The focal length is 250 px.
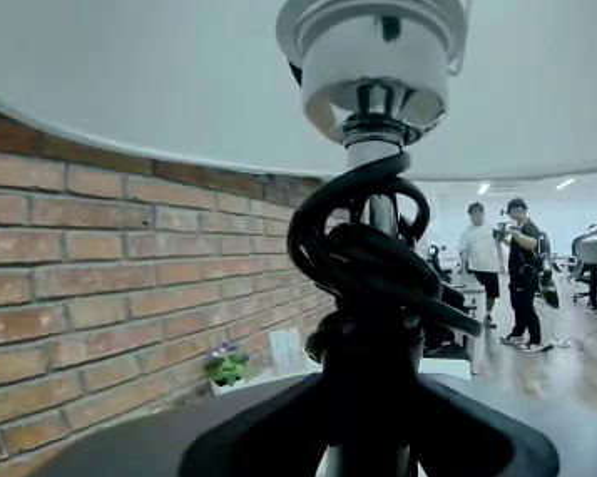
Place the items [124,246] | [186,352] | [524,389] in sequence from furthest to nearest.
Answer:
[524,389] > [186,352] > [124,246]

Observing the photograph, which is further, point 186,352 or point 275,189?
point 275,189

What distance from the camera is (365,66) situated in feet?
0.224

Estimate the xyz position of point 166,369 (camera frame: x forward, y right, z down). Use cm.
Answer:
(51.1, -30.2, 27.9)

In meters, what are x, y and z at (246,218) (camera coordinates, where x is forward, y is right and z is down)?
(0.767, -0.155, -0.060)

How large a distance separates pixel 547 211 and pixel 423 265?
16.923 feet

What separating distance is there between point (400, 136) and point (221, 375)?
63.0cm

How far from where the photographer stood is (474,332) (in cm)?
7.1

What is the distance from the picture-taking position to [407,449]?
0.069 metres

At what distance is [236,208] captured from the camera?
2.420 feet

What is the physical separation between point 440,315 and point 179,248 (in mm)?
603

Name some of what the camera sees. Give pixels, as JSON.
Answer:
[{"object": "black cord", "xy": [365, 243]}]

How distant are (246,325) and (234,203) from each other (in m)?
0.352

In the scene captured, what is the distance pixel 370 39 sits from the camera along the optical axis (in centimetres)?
6.7

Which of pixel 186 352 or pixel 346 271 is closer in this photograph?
pixel 346 271

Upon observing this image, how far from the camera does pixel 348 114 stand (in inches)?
3.16

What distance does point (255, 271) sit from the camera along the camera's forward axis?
0.777m

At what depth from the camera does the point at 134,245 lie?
0.495 metres
